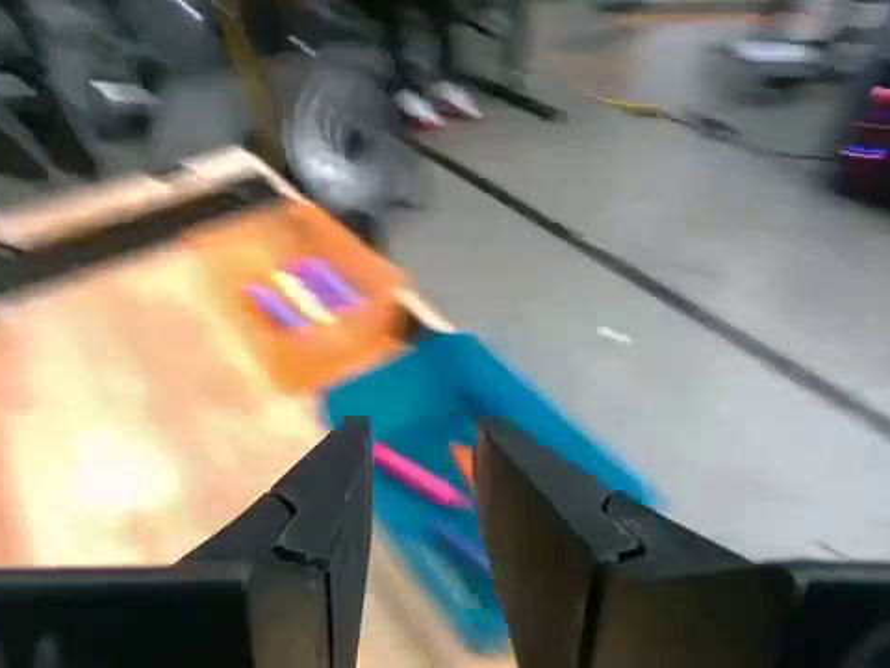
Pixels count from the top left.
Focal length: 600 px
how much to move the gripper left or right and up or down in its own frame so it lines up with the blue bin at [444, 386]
Right: 4.5 cm / down: 14.2 cm.
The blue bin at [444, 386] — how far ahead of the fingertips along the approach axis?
31.9 cm.
